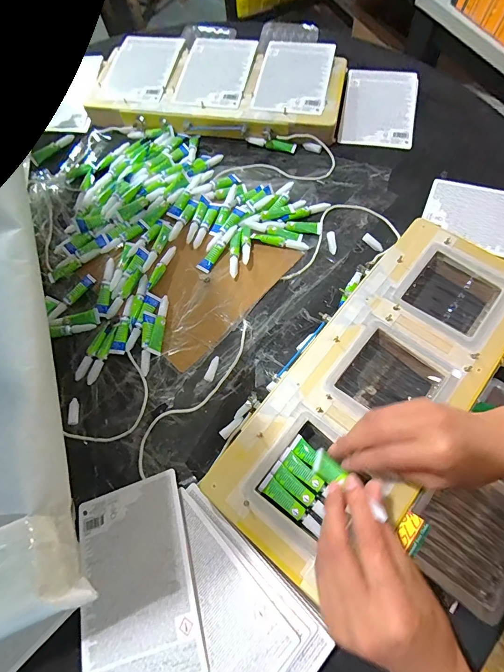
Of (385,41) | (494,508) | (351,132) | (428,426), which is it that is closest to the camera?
(428,426)

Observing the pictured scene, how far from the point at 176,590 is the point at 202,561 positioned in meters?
0.031

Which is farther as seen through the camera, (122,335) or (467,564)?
(122,335)

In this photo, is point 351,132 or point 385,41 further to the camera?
point 385,41

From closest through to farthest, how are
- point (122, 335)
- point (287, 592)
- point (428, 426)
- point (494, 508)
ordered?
point (428, 426) → point (287, 592) → point (494, 508) → point (122, 335)

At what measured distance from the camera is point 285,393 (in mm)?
370

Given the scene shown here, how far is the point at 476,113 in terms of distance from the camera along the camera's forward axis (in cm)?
56.5

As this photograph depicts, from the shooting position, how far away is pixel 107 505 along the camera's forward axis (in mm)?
366

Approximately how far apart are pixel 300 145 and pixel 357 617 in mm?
594

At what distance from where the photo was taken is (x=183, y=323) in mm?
449

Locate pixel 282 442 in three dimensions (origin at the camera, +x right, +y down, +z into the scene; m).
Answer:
(0.032, 0.111, 0.355)

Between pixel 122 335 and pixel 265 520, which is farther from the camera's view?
pixel 122 335

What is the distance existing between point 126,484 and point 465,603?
343 mm

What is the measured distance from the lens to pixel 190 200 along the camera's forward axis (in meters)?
0.510

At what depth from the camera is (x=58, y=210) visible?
541 millimetres

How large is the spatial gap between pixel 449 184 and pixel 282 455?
18.03 inches

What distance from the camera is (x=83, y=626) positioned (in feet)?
1.037

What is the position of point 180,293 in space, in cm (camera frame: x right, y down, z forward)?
(-9.7, -5.8, 46.4)

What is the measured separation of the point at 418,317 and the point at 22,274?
0.412 m

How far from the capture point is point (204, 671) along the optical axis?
0.915 feet

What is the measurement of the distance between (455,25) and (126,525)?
101.9cm

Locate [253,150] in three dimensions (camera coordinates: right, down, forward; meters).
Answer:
(0.003, -0.308, 0.572)

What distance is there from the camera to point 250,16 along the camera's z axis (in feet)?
6.574
